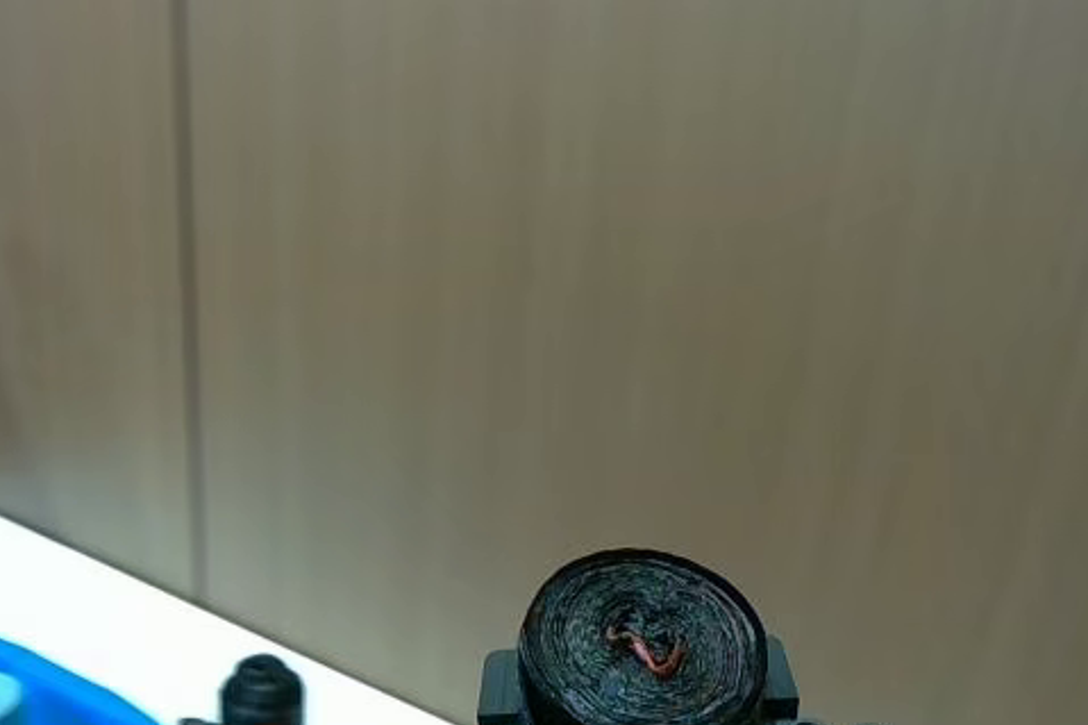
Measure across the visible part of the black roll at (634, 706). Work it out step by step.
True size ≈ 3.4 cm
Edges: (530, 715), (758, 696)
Apparent size = sqrt((758 - 530)^2 + (715 - 696)^2) = 229 px
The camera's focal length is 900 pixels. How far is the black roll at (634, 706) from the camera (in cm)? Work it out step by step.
Distance from the camera = focal length * true size / apparent size = 900 * 3.4 / 229 = 13.4 cm
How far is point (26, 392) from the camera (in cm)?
74.1
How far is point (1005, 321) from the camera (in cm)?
40.4
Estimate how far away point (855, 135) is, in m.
0.413
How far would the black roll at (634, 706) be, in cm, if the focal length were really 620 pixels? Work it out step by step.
Distance from the camera = focal length * true size / apparent size = 620 * 3.4 / 229 = 9.2 cm
